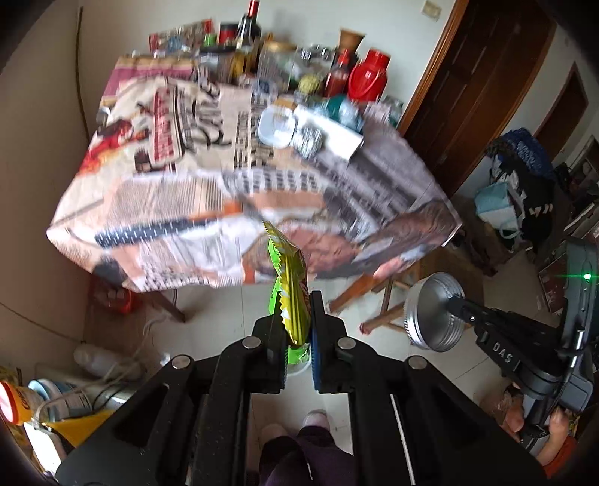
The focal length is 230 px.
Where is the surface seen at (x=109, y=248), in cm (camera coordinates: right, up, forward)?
(-28.6, -1.1, 25.9)

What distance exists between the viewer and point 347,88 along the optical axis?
0.56 meters

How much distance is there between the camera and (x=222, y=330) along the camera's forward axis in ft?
2.81

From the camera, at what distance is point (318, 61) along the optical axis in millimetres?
658

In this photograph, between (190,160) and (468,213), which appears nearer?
(190,160)

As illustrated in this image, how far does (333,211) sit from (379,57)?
49.3 cm

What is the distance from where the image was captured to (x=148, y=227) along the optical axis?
0.845ft

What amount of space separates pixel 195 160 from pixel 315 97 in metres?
0.34

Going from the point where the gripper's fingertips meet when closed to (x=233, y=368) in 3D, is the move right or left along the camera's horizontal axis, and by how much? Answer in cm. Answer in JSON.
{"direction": "left", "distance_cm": 2.0}

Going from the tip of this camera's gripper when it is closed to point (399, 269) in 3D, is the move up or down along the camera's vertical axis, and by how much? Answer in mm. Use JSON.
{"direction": "down", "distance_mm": 31}

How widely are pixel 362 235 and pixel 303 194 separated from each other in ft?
0.36

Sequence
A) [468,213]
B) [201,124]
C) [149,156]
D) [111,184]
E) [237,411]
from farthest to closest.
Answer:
[468,213]
[201,124]
[149,156]
[111,184]
[237,411]

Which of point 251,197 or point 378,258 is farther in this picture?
point 378,258

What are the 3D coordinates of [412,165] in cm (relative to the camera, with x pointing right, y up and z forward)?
(25.9, 17.5, 46.2)

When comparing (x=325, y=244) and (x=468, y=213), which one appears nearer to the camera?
(x=325, y=244)

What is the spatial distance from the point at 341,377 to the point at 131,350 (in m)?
1.04

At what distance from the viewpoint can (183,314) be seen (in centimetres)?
84.4

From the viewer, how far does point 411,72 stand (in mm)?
743

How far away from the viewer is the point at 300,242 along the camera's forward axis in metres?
0.33

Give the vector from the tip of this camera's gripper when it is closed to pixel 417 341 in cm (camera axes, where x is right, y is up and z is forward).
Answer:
(9.8, -4.8, 2.8)

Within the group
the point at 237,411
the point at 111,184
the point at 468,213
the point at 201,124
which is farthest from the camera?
the point at 468,213

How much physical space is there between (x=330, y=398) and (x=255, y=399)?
303mm

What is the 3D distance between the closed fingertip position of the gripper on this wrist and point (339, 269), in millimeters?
329

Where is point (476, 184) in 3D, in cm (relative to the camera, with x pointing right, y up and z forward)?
(138.0, 44.6, 136.2)

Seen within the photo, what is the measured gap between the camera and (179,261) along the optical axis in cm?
33.1

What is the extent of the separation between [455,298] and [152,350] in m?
1.02

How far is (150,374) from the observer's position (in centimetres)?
67.2
